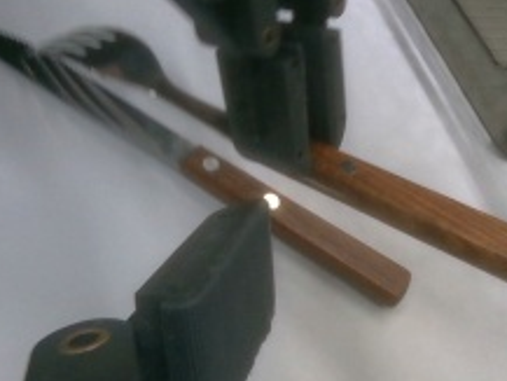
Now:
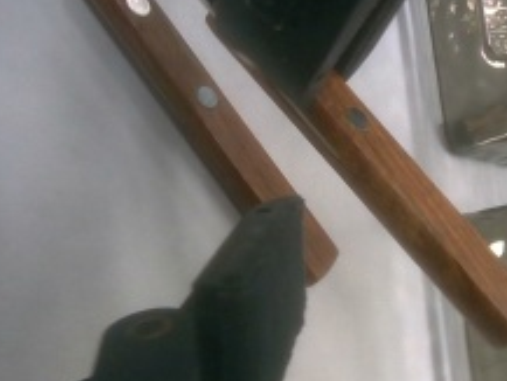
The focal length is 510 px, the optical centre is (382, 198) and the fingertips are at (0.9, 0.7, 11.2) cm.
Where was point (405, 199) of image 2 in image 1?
[394, 203]
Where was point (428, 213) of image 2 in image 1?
[417, 206]
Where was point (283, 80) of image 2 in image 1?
[287, 165]
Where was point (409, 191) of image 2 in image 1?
[398, 197]
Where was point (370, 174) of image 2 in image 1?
[365, 198]
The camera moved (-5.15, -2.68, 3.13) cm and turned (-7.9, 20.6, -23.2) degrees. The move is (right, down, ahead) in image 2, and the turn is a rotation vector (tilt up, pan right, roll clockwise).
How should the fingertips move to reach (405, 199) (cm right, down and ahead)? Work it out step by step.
Same point in image 1: (394, 203)
Lens distortion: small
With the camera's turn undone = (394, 203) rotated by (7.9, -20.6, 23.2) degrees = (220, 98)
Shift in x = 220 - 405 = -185 px
Pixels from centre = 220 - 382 = -162 px
Depth = (focal length * move right - pixels from centre * move ahead) / shift = (510 * (-5.15) - (-162) * 3.13) / (-185) = (-2626.5 - (-507.06)) / (-185) = -2119.44 / (-185) = 11.5 cm
Right of the camera = (x - centre x) * depth / focal length = (405 - 382) * 11.5 / 510 = 0.5 cm
Down from the camera = (y - centre y) * depth / focal length = (199 - 198) * 11.5 / 510 = 0.0 cm
From the fingertips = (right, down, depth) - fingertips = (0.5, 0.0, 11.5) - (0.9, 0.7, 11.2) = (-0.4, -0.7, 0.3) cm
Between the fingers? yes
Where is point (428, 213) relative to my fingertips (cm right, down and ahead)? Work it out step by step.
Same point in image 1: (417, 206)
Lens distortion: small
With the camera's turn undone = (417, 206) rotated by (7.9, -20.6, 23.2) degrees = (242, 111)
Shift in x = 242 - 428 = -186 px
Pixels from centre = 242 - 382 = -140 px
Depth = (focal length * move right - pixels from centre * move ahead) / shift = (510 * (-5.15) - (-140) * 3.13) / (-186) = (-2626.5 - (-438.2)) / (-186) = -2188.3 / (-186) = 11.8 cm
Right of the camera = (x - centre x) * depth / focal length = (428 - 382) * 11.8 / 510 = 1.1 cm
Down from the camera = (y - centre y) * depth / focal length = (213 - 198) * 11.8 / 510 = 0.3 cm
From the fingertips = (right, down, depth) - fingertips = (1.1, 0.3, 11.8) - (0.9, 0.7, 11.2) = (0.2, -0.4, 0.6) cm
Between the fingers? maybe
